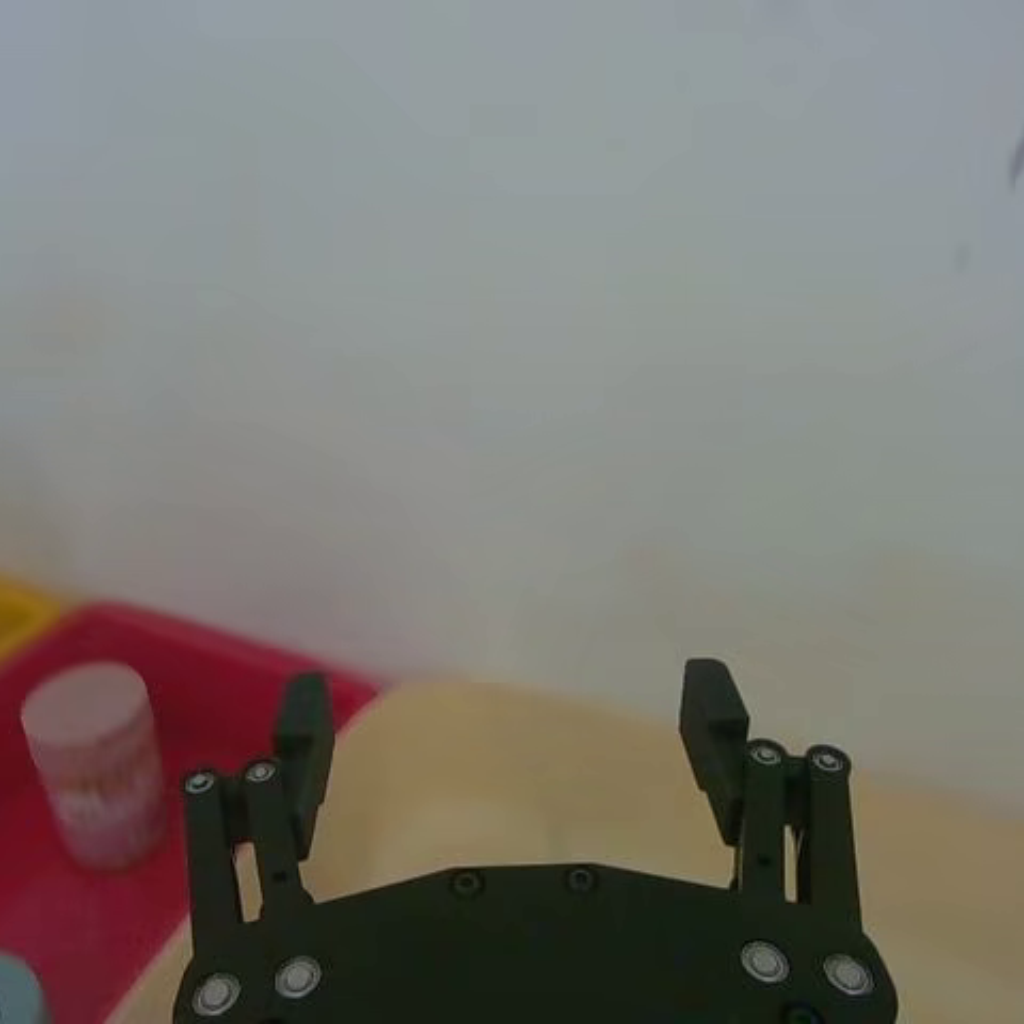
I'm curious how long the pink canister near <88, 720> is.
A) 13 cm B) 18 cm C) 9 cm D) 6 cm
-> C) 9 cm
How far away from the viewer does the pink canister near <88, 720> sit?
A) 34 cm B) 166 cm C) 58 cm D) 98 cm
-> A) 34 cm
